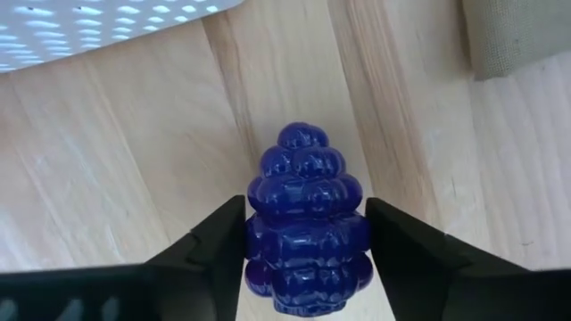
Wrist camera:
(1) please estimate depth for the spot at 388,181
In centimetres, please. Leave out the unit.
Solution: 12.6
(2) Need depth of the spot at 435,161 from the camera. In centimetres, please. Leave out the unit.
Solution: 12.5
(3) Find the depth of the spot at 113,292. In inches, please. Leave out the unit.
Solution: 1.4
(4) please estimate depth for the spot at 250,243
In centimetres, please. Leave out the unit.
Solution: 8.7
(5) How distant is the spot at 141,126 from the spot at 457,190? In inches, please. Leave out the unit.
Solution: 5.5
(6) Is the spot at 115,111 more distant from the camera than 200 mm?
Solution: nope
